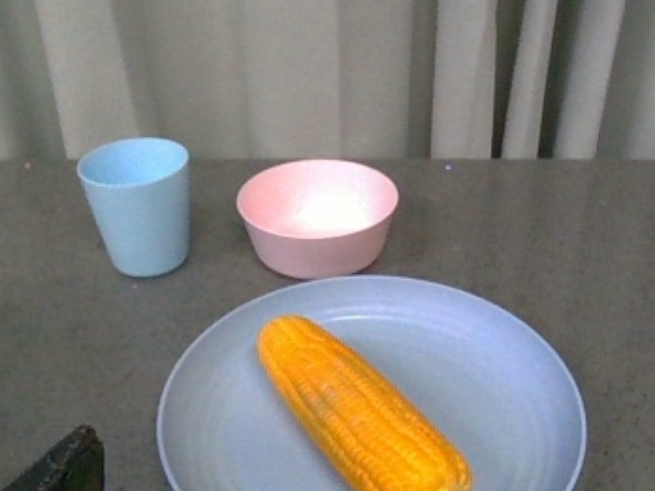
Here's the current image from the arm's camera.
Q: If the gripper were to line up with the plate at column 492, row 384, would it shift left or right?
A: right
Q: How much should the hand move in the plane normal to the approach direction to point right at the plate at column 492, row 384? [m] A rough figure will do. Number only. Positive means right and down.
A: 0.08, 0.21
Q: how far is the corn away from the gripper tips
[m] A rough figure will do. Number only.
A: 0.26
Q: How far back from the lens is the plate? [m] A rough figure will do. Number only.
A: 0.45
